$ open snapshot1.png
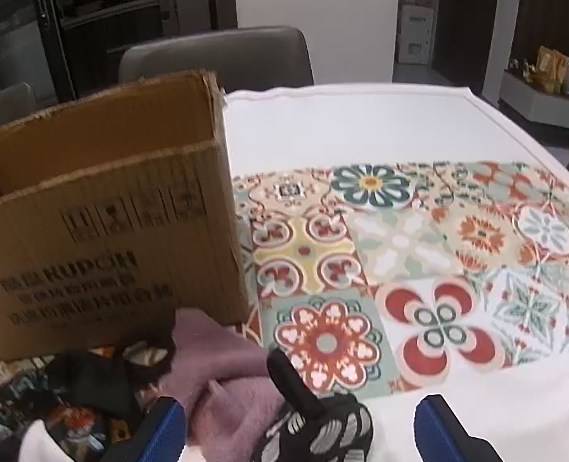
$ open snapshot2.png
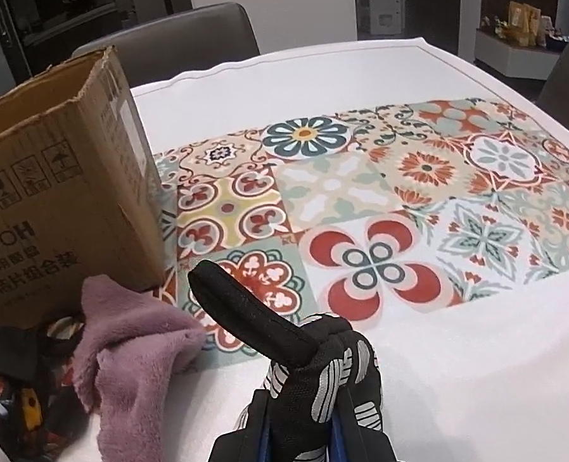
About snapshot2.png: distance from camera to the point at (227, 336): 23.8 centimetres.
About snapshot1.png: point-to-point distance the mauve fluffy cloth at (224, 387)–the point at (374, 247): 19.7 centimetres.
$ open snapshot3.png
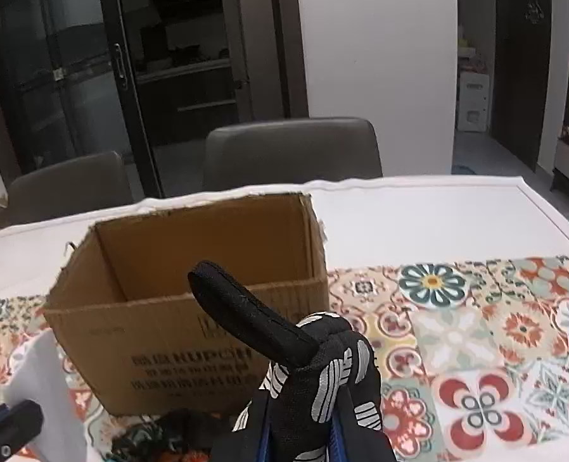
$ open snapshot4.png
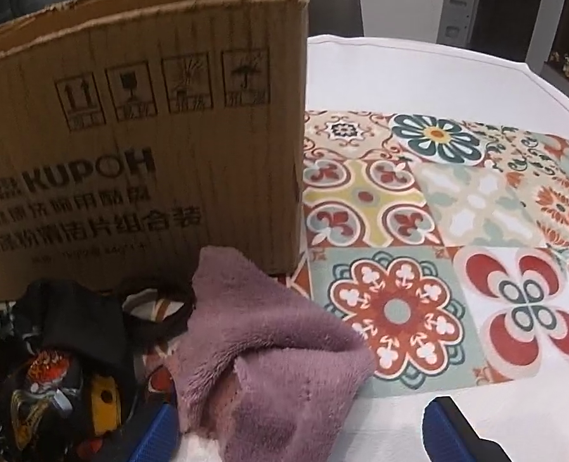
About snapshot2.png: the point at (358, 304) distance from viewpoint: 24.2 centimetres.
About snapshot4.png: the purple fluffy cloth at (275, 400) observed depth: 13.7 centimetres.
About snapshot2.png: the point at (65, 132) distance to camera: 18.1 centimetres.
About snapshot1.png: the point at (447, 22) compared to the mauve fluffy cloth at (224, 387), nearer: The mauve fluffy cloth at (224, 387).
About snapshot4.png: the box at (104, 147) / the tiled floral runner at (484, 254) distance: 23.5 centimetres.
